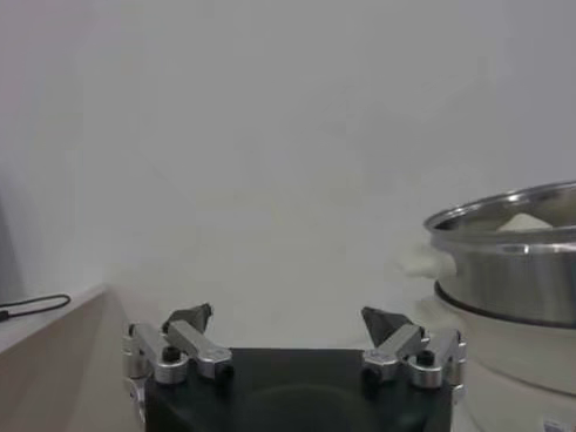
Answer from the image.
i need the depth for the surface at x=66, y=352
No need to be exact.
About 67 cm.

I want to know how far the surface at x=345, y=256 is from the camera. No need to be exact.
Estimated at 67 cm.

Which has the larger depth value, the surface at x=200, y=128 or the surface at x=508, y=397?
the surface at x=200, y=128

How far away does the surface at x=17, y=81 sit from the point where this was shot? No need to be exact.
I'd estimate 65 cm.

Depth to the surface at x=517, y=156, please. No need to be exact.
Its depth is about 66 cm.

Depth to the surface at x=85, y=74, please. No need to be exact.
65 cm, roughly.

I need the actual distance from the surface at x=85, y=74 to the surface at x=517, y=156, not the on-screen one. No need to be exact.
Best guess: 76 cm.

